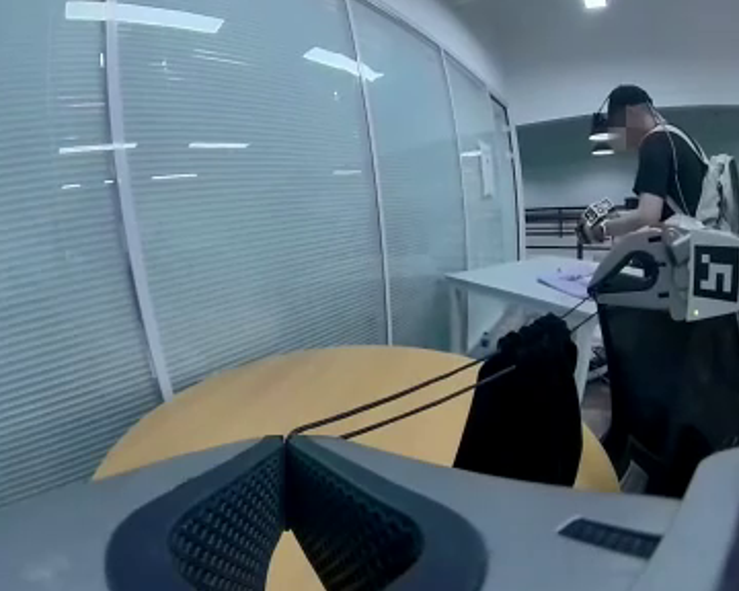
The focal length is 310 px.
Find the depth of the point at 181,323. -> 767 millimeters.
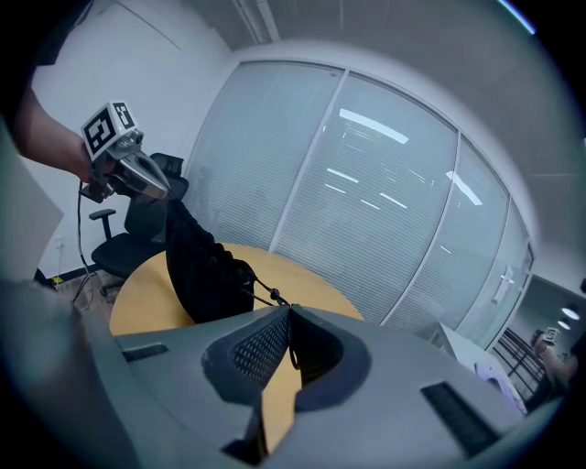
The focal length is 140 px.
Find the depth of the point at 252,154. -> 934 millimeters.
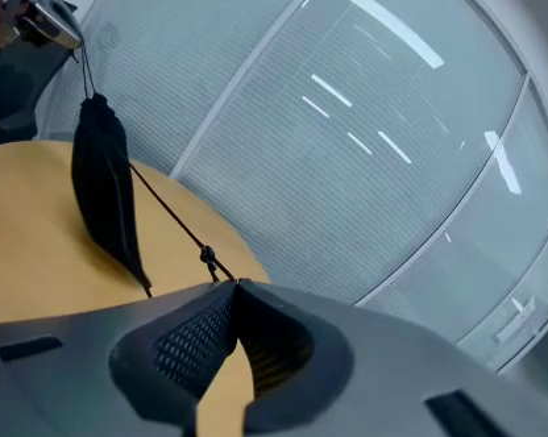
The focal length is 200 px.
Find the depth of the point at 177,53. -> 588 millimeters.
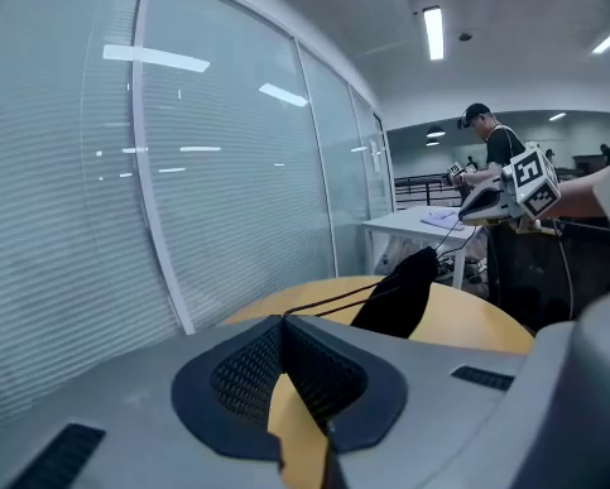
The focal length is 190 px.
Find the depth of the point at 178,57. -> 405 millimeters.
